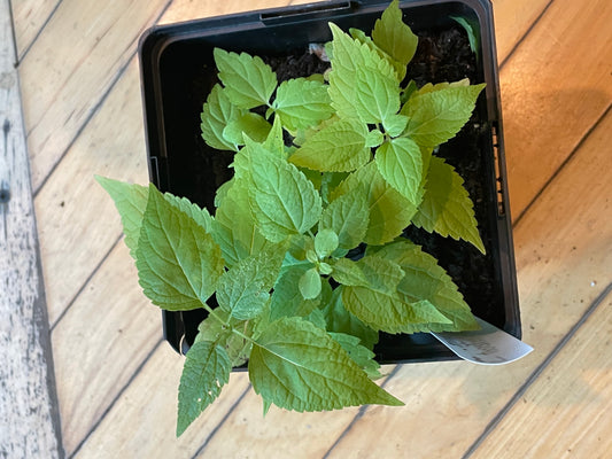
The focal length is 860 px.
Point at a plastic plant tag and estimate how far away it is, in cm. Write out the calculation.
Pixel: (485, 344)
Endpoints: (432, 334), (532, 350)
Span in pixels = √((532 − 432)² + (350 − 334)²) = 101 px
Actual span ≈ 3.2 cm
Depth = focal length × actual span / span in pixels = 860 × 3.2 / 101 = 27.2 cm
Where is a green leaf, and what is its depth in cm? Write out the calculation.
Pixel: (309, 370)
Endpoints: (253, 348), (401, 404)
Span in pixels = √((401 − 253)² + (404 − 348)²) = 158 px
Actual span ≈ 4.5 cm
Depth = focal length × actual span / span in pixels = 860 × 4.5 / 158 = 24.5 cm
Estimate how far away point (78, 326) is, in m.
0.395
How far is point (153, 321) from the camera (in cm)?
38.8
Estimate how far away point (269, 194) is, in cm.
25.8
